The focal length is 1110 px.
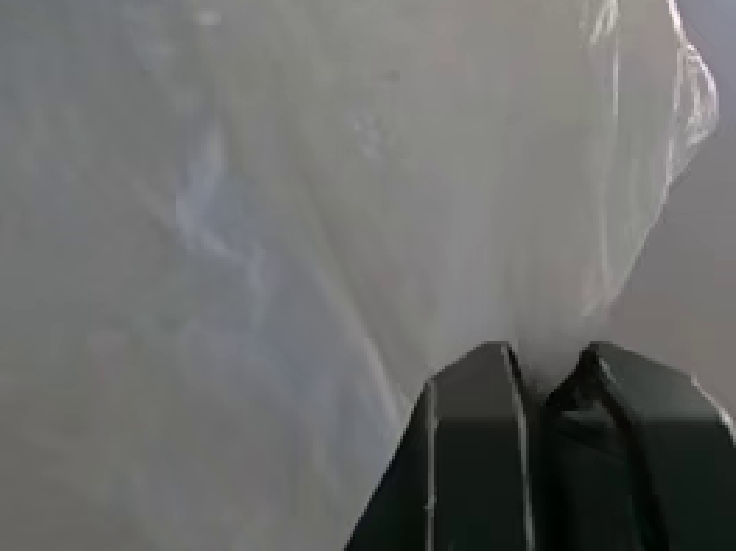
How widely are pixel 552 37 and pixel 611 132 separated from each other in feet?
0.038

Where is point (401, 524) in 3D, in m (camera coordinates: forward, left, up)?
(0.068, -0.002, -0.015)

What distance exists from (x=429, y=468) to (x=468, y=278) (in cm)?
3.5

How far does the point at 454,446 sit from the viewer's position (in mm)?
72

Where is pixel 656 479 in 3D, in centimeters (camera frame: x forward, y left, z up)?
(6.6, -1.8, -1.2)

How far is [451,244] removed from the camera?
0.350 ft

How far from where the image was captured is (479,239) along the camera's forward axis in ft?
0.340

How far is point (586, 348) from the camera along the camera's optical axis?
89mm

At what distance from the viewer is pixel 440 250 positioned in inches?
4.26

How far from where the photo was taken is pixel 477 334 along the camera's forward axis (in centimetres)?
9.9

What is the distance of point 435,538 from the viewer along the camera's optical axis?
2.55 inches

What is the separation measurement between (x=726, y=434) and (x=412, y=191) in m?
0.051

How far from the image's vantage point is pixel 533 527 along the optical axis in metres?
0.065

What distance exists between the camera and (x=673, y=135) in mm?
104

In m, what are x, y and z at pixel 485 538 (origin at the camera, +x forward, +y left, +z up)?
(0.064, -0.007, -0.015)
